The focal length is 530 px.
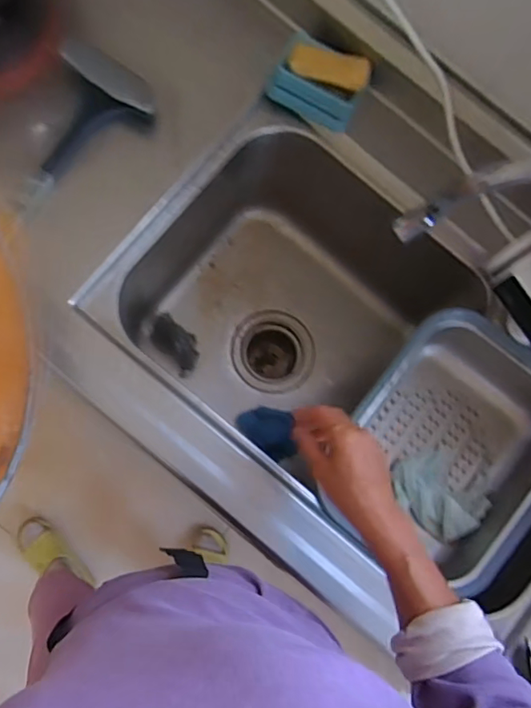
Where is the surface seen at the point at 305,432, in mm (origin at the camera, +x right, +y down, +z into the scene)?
(38, 85, 549)

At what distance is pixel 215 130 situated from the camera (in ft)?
2.597

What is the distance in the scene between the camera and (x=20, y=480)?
1201 mm

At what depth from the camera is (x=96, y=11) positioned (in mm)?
776

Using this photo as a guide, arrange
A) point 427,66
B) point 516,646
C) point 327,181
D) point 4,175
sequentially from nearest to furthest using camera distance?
point 516,646 → point 427,66 → point 4,175 → point 327,181

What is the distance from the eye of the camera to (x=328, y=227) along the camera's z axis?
953 millimetres

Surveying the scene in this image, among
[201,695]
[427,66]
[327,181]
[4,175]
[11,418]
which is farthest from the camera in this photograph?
[327,181]

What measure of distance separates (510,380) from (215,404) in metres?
0.428

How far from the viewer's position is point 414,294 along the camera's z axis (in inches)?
35.19

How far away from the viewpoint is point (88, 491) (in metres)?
1.278

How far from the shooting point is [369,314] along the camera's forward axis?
36.50 inches

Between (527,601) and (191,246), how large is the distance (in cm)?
68.8

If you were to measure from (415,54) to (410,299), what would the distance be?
12.49 inches

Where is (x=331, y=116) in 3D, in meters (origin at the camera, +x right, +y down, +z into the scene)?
(0.078, -0.302, 0.788)

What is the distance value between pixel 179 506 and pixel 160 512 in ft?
0.175

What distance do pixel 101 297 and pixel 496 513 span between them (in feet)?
1.986

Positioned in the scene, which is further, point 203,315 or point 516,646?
point 203,315

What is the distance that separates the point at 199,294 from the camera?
89.8cm

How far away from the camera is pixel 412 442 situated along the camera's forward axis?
80.2cm

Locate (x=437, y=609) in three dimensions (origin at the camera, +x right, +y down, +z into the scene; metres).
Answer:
(0.140, 0.213, 0.429)

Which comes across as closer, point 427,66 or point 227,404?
point 427,66

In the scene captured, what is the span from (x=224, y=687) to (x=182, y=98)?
2.501 ft

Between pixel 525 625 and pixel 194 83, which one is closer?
pixel 525 625
